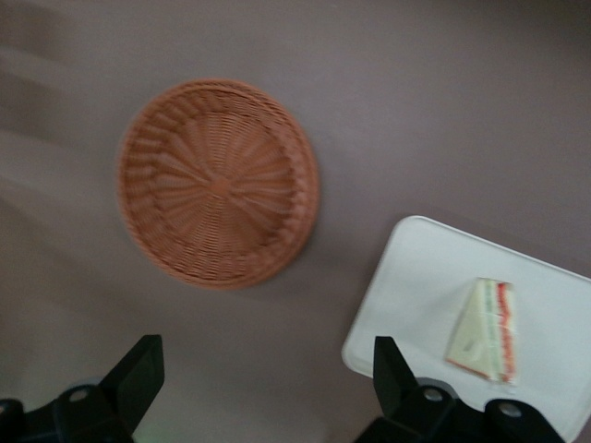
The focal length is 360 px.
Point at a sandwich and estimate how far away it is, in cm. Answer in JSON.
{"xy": [484, 330], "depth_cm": 53.7}
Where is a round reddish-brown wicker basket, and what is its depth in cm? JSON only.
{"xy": [219, 182], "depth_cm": 54.5}
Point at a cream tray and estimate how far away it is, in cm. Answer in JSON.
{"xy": [416, 286], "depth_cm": 54.3}
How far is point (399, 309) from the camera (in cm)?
55.1
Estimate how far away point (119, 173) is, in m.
0.514
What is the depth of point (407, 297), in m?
0.547
